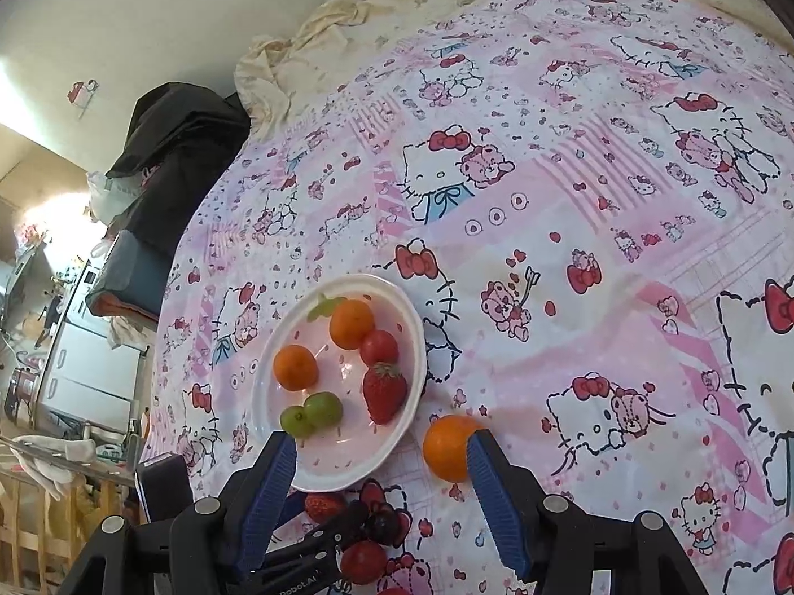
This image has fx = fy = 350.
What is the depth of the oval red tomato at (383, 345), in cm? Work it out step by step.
Physical size ≈ 3.1 cm
Edge pixels: (359, 349), (397, 344)
Apparent size = sqrt((397 - 359)^2 + (349 - 344)^2) = 38 px
Distance = focal length * physical size / apparent size = 350 * 3.1 / 38 = 28.6 cm
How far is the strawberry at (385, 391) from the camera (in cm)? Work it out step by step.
Physical size ≈ 3.4 cm
Edge pixels: (364, 398), (407, 384)
Apparent size = sqrt((407 - 364)^2 + (398 - 384)^2) = 45 px
Distance = focal length * physical size / apparent size = 350 * 3.4 / 45 = 26.4 cm
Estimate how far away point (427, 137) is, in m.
0.34
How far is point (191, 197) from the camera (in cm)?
79.8
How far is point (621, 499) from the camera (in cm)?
13.9
